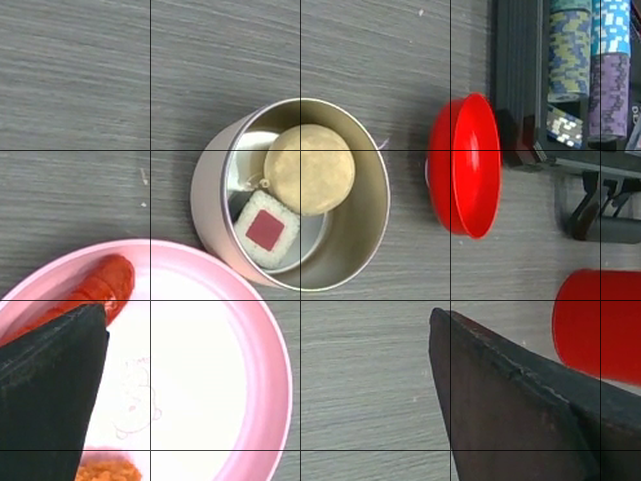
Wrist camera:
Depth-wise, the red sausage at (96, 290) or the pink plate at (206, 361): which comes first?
the red sausage
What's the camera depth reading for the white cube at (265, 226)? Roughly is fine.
35 cm
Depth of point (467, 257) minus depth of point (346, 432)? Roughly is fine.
7 cm
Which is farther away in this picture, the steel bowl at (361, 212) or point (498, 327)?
point (498, 327)
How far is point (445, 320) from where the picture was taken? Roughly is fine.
14 cm
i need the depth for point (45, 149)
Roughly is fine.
31 cm
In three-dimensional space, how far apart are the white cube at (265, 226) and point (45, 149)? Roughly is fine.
14 cm
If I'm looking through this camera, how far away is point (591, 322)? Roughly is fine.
52 cm
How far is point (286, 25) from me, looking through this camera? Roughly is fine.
40 cm
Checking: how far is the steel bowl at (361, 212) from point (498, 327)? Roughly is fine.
21 cm
